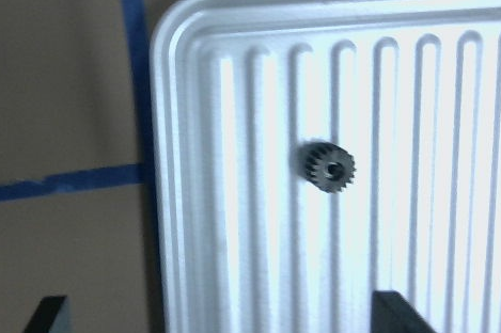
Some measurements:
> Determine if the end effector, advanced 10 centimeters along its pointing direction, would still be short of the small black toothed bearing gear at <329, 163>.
No
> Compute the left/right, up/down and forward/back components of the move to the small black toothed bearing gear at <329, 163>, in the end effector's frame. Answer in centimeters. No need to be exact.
Measured from the fingertips in the end effector's frame, the small black toothed bearing gear at <329, 163> lies 6 centimeters to the right, 4 centimeters up and 7 centimeters forward.
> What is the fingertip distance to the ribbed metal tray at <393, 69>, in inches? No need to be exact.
The fingertips are 6 inches from the ribbed metal tray at <393, 69>.
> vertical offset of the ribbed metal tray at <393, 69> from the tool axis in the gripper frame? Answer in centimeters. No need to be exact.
The up/down offset of the ribbed metal tray at <393, 69> from the tool axis, in the gripper frame, is 8 centimeters up.
